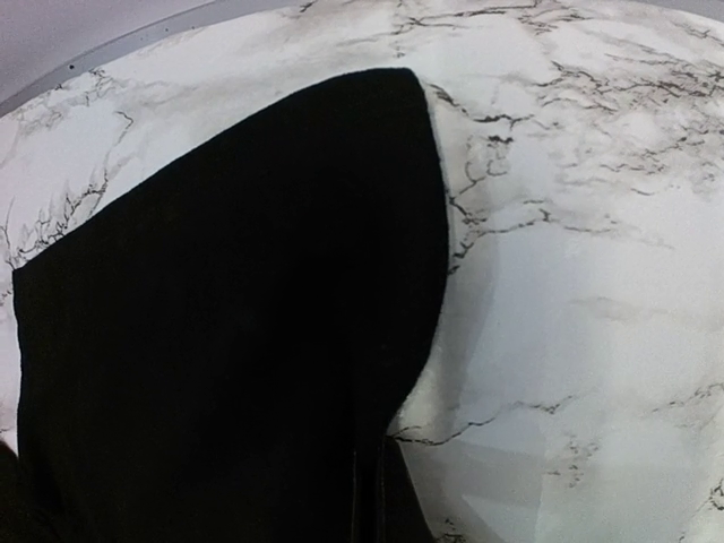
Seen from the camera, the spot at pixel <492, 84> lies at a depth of 10.1 cm.
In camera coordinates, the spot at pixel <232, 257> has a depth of 11.0 cm.
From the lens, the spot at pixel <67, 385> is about 12.5 cm away.
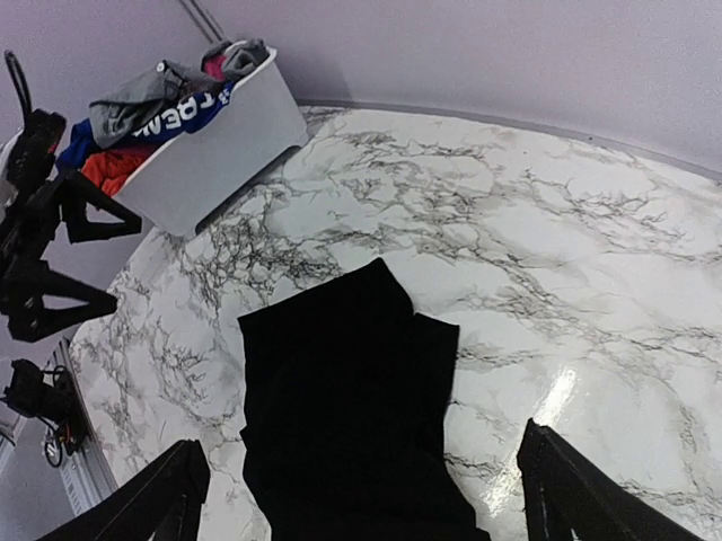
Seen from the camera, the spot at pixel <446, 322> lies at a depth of 35.8 cm.
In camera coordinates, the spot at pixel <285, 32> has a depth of 61.4 cm.
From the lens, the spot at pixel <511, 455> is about 26.9 cm away.
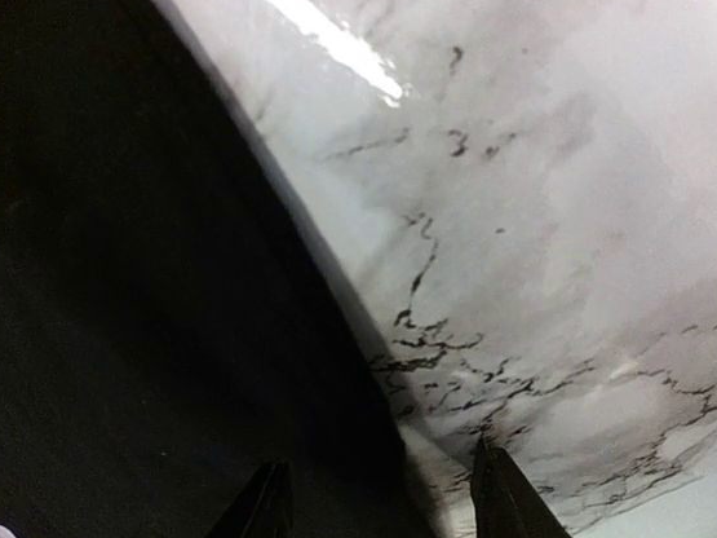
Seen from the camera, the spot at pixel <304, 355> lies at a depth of 9.0 cm.
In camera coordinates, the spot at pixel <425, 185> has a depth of 7.4 cm.
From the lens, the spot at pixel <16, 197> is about 9.1 cm away.
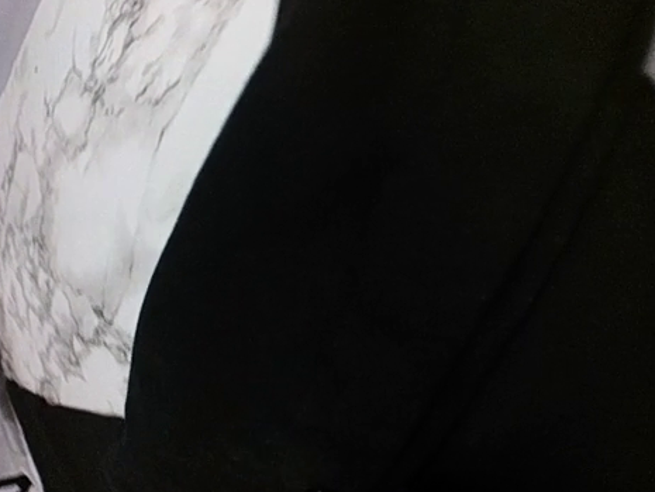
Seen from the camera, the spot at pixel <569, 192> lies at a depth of 6.8 cm.
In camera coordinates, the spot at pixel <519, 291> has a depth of 7.6 cm.
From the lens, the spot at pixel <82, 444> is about 26.4 cm away.
